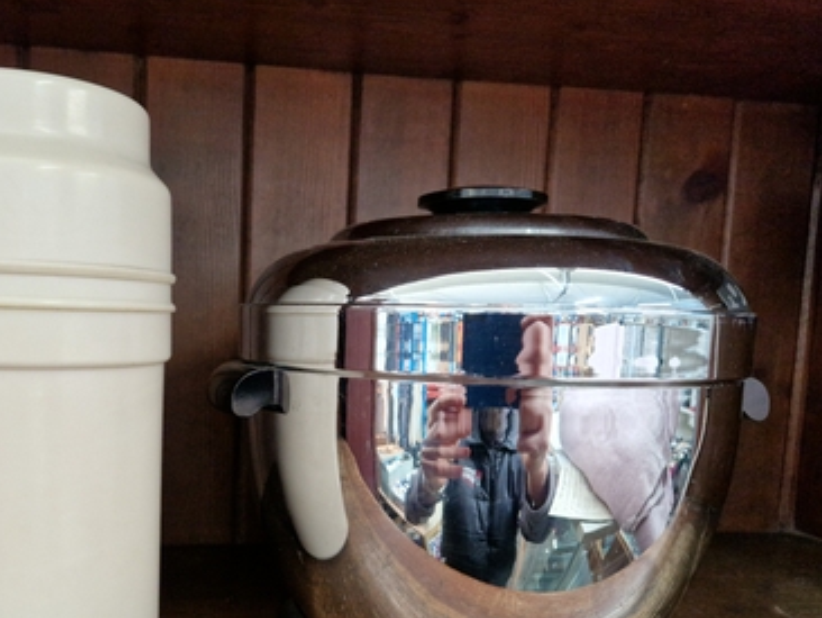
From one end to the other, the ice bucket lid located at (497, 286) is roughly 8.1 in.
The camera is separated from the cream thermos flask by 14.6 in.
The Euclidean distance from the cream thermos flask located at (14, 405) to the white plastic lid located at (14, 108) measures 4.5 in.
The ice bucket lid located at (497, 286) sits 15.2 in from the camera.
